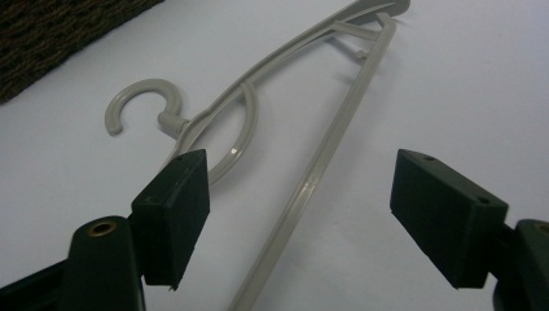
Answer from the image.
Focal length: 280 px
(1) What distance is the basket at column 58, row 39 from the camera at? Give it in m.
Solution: 0.252
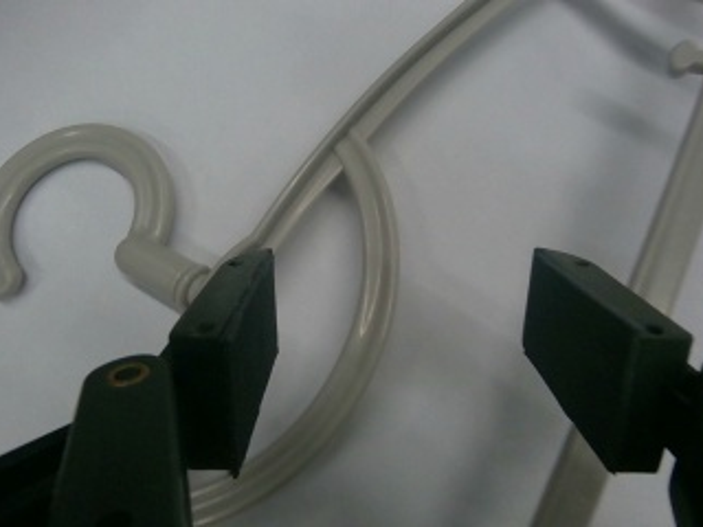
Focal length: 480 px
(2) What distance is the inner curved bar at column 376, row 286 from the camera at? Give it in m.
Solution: 0.136
